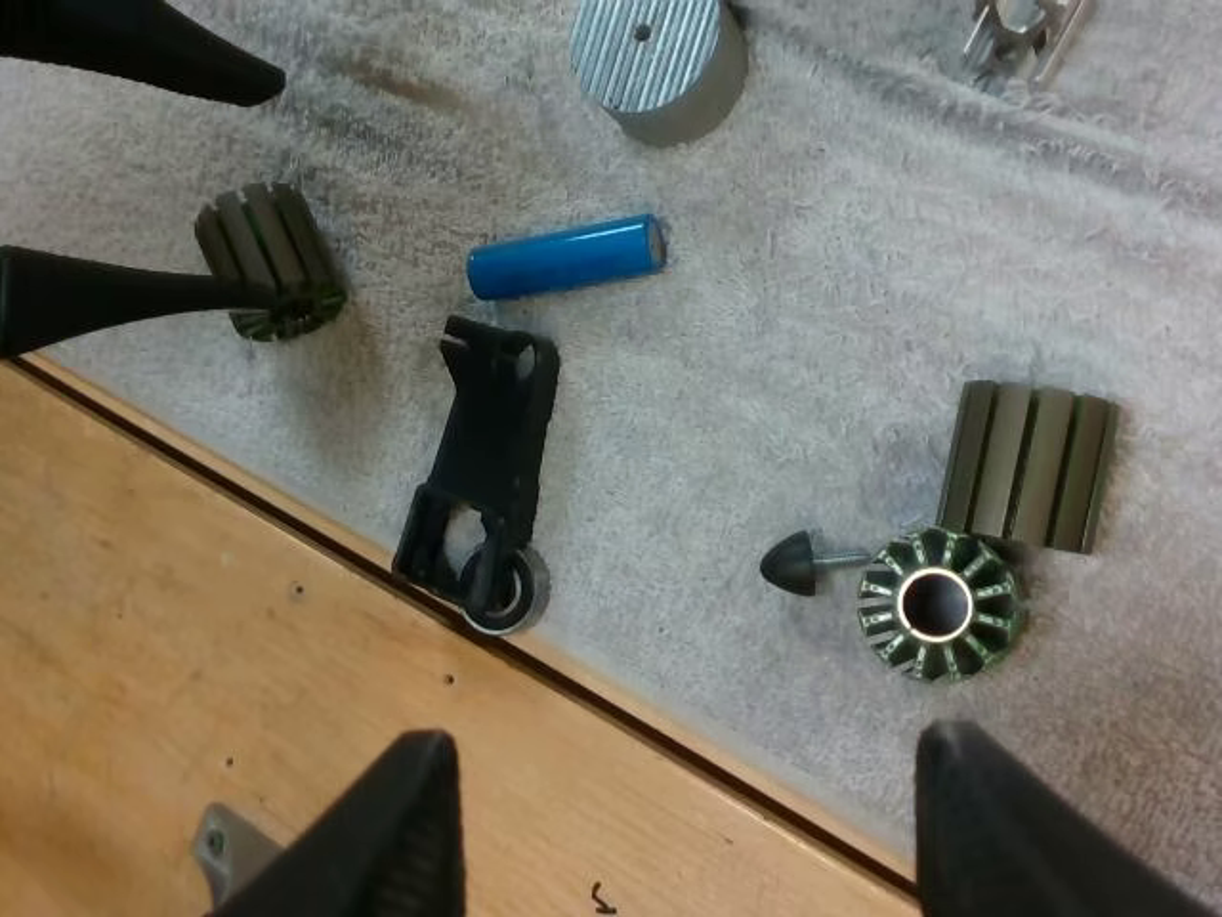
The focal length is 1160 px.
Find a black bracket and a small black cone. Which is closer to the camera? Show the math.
Black bracket: pixel (506, 371), depth: about 38.2 cm
Small black cone: pixel (787, 564), depth: about 33.9 cm
Depths: 33.9 < 38.2
Closer to the camera: small black cone
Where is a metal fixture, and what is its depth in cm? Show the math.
Position in the image: (940, 602)
Edge pixels: (863, 631), (1017, 579)
Size in the image = sqrt((1017 - 863)^2 + (631 - 579)^2) = 163 px
Actual size: about 4.1 cm
Depth = focal length * actual size / size in the image = 1160 * 4.1 / 163 = 29.2 cm
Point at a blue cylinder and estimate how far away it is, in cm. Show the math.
Position in the image: (617, 249)
Edge pixels: (468, 279), (663, 241)
Size in the image = sqrt((663 - 468)^2 + (279 - 241)^2) = 199 px
Actual size: about 6.7 cm
Depth = focal length * actual size / size in the image = 1160 * 6.7 / 199 = 39.1 cm
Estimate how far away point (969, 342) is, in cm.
33.7
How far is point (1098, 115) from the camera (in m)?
0.33
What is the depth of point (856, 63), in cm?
35.4
